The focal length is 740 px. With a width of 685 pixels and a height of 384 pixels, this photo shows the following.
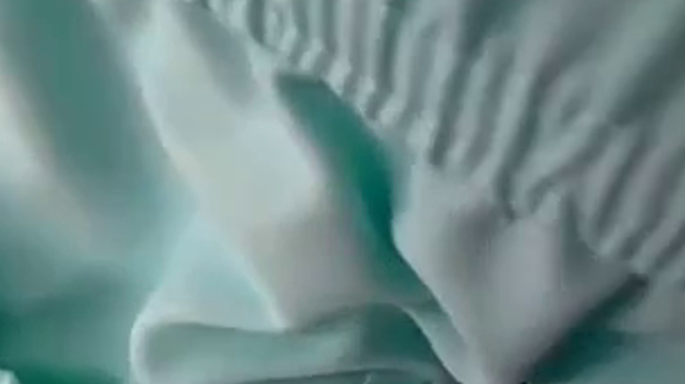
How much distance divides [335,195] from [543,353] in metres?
0.03

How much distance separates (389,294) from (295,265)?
0.01 meters

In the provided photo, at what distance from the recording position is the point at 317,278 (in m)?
0.10

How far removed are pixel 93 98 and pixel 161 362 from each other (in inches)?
1.59

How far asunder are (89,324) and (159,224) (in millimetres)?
25

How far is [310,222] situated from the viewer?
0.308ft

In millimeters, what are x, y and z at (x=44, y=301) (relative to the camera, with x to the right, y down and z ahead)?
(-50, 19, 136)

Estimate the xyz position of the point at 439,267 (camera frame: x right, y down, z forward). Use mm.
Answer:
(12, 9, 86)

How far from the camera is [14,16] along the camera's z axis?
118 millimetres

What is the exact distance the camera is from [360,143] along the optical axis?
0.300 feet

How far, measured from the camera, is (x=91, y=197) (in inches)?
4.86

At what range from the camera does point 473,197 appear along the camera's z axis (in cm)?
8.3

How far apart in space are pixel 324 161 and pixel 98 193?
0.153 feet

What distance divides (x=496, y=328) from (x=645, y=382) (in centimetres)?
1.8

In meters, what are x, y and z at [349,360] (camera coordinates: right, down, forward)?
(0.001, 0.023, 0.101)

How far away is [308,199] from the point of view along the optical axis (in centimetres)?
9.3

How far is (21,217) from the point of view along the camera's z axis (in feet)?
0.43

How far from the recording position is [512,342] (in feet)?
0.27
